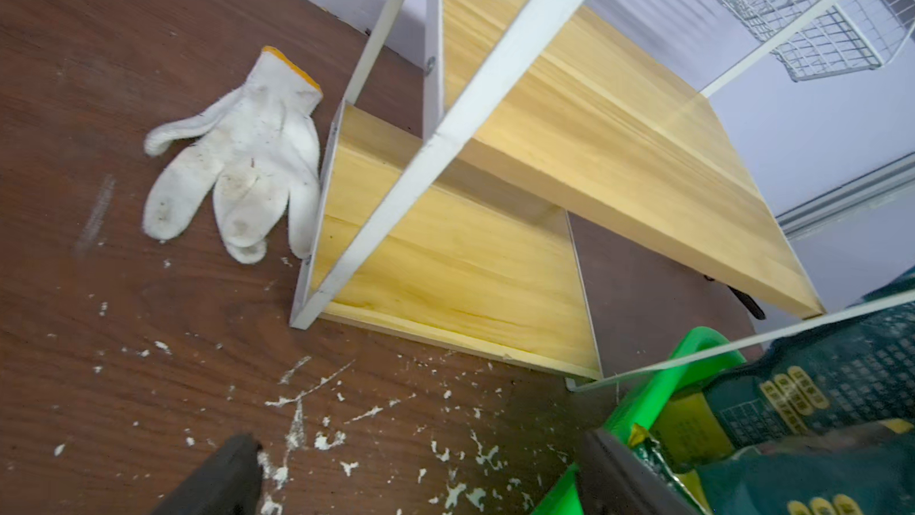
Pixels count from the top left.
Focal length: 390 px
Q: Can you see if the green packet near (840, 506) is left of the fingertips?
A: no
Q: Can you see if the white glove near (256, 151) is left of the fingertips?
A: yes
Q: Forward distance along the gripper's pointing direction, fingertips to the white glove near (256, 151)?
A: 9.6 inches
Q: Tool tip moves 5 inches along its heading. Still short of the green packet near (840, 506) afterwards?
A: no
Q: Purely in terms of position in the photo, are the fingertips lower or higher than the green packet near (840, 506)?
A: higher
